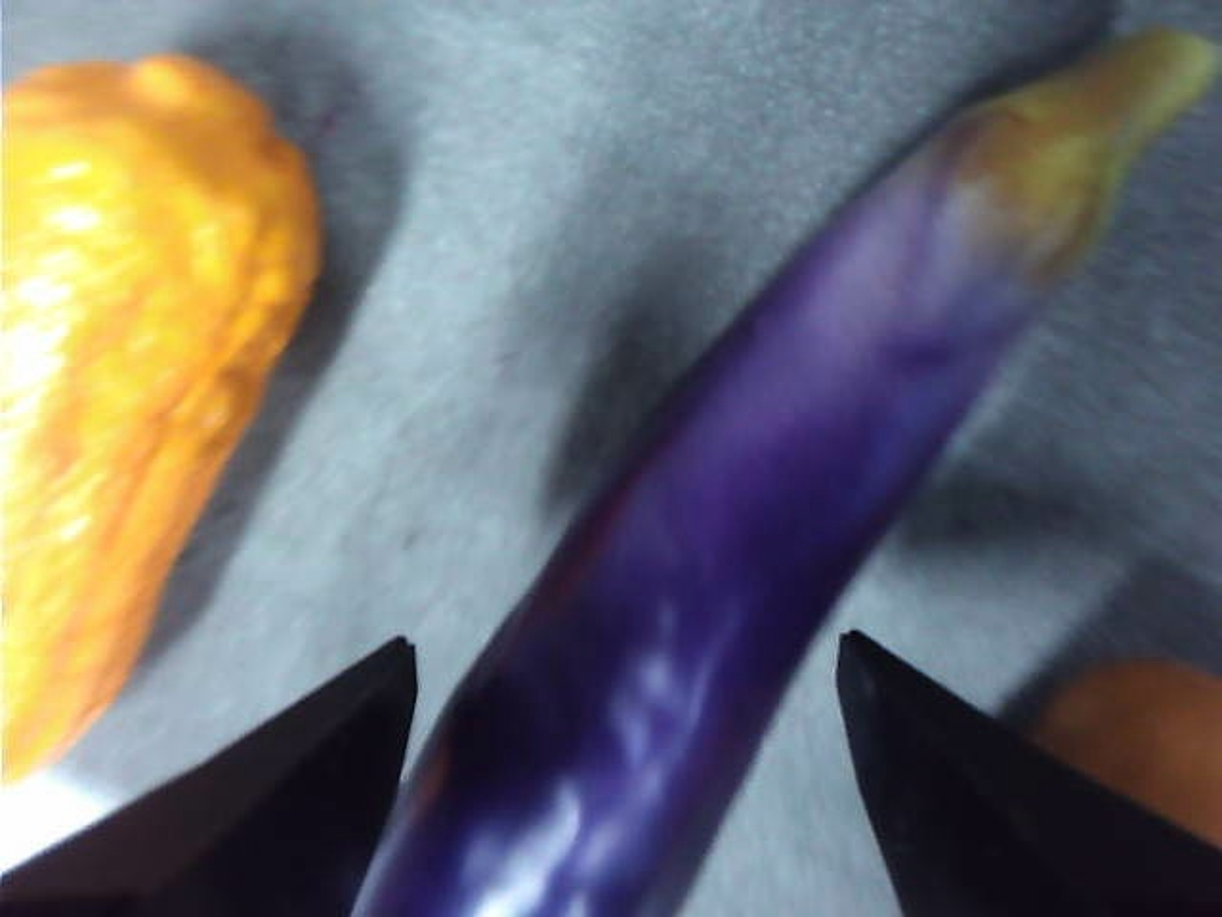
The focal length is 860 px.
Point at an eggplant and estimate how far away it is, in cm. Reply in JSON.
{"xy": [764, 554], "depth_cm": 11.8}
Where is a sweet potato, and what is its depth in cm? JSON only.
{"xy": [1127, 734], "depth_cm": 12.0}
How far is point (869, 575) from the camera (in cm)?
14.5
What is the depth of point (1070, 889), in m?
0.068
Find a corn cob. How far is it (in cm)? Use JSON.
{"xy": [115, 383], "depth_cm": 12.1}
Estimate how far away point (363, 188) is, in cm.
14.1
